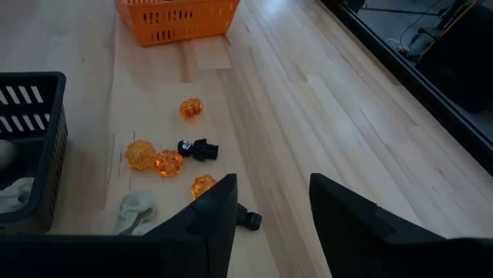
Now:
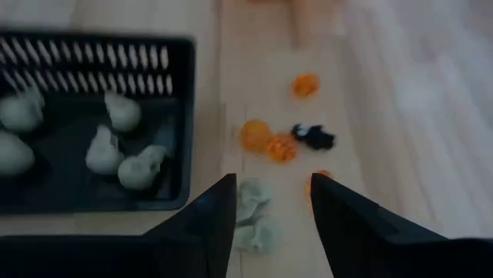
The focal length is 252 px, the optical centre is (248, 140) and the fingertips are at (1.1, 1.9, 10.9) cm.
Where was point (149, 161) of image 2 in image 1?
[17, 193]
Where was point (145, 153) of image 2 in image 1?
[12, 186]
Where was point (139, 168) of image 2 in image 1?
[3, 201]
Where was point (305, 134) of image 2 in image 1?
[189, 147]
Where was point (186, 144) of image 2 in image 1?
[41, 158]
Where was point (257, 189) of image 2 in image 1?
[136, 200]
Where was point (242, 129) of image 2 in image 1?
[126, 151]
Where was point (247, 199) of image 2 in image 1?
[125, 211]
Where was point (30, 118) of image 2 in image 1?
out of view
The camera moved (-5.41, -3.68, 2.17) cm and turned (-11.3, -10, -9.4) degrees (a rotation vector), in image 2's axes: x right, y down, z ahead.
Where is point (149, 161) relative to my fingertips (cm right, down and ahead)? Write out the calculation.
In image 1: (17, 193)
Lens distortion: small
Corrected for the turn = (17, 193) rotated by (11.3, 10, 9.4) degrees = (88, 109)
Shift in x = 88 − 149 = -61 px
Pixels from centre = 88 − 248 = -160 px
Depth = (focal length × move right − pixels from centre × move ahead) / shift = (252 × (-5.41) − (-160) × 2.17) / (-61) = (-1363.32 − (-347.2)) / (-61) = -1016.12 / (-61) = 16.7 cm
Right of the camera = (x − centre x) × depth / focal length = (149 − 248) × 16.7 / 252 = -6.6 cm
Down from the camera = (y − centre y) × depth / focal length = (161 − 140) × 16.7 / 252 = 1.4 cm
Offset = (right, down, depth) − fingertips = (-6.6, 1.4, 16.7) − (1.1, 1.9, 10.9) = (-7.7, -0.5, 5.8) cm
If I closed now, would that point be between the fingertips? no
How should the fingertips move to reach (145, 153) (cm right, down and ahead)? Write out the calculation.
In image 1: (12, 186)
Lens distortion: small
Corrected for the turn = (12, 186) rotated by (11.3, 10, 9.4) degrees = (84, 103)
Shift in x = 84 − 145 = -61 px
Pixels from centre = 84 − 248 = -164 px
Depth = (focal length × move right − pixels from centre × move ahead) / shift = (252 × (-5.41) − (-164) × 2.17) / (-61) = (-1363.32 − (-355.88)) / (-61) = -1007.44 / (-61) = 16.5 cm
Right of the camera = (x − centre x) × depth / focal length = (145 − 248) × 16.5 / 252 = -6.7 cm
Down from the camera = (y − centre y) × depth / focal length = (153 − 140) × 16.5 / 252 = 0.9 cm
Offset = (right, down, depth) − fingertips = (-6.7, 0.9, 16.5) − (1.1, 1.9, 10.9) = (-7.8, -1.0, 5.6) cm
If I closed now, would that point be between the fingertips? no
